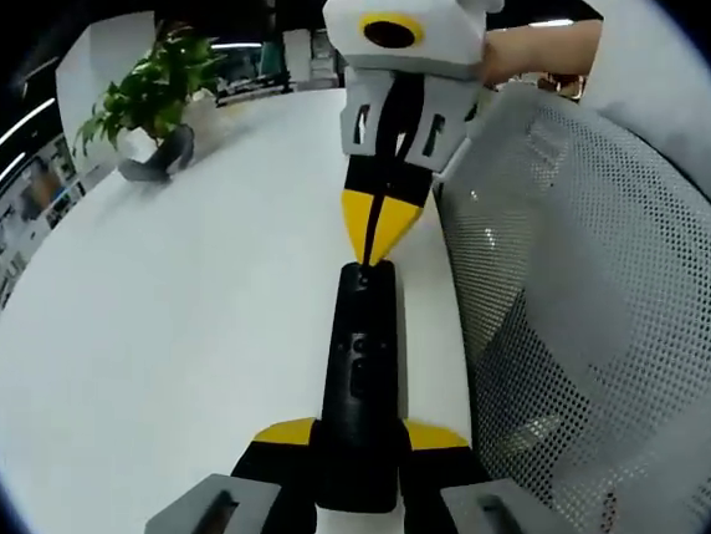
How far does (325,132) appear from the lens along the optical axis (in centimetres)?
47.0

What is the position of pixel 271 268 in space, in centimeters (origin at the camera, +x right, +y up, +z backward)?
(-6.7, 0.0, -20.4)

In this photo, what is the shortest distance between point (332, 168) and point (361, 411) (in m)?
0.302

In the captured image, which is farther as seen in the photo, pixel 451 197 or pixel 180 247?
pixel 451 197

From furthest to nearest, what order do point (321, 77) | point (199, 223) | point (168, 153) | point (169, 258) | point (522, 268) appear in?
point (321, 77) → point (168, 153) → point (199, 223) → point (169, 258) → point (522, 268)

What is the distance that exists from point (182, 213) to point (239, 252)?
0.493 ft

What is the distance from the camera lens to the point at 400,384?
135mm

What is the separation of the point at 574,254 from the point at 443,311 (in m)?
0.116

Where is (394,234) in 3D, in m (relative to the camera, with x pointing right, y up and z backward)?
(0.023, 0.019, -0.151)

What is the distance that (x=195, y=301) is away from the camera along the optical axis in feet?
0.594

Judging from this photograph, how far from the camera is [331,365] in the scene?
127 mm

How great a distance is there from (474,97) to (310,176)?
0.245 m

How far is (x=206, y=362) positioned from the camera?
144 millimetres

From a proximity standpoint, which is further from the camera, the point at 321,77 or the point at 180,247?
the point at 321,77

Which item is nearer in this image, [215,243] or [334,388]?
[334,388]

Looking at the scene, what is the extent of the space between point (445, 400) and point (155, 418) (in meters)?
0.183

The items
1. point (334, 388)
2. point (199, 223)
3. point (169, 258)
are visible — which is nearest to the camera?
point (334, 388)

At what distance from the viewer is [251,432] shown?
0.115 m

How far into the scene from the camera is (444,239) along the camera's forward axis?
8.76 inches

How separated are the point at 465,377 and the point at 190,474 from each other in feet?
0.568

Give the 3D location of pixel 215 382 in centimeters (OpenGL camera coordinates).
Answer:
(-8.8, -6.9, -13.5)

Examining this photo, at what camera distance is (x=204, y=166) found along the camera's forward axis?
1.323ft

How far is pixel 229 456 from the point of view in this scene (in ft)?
0.339
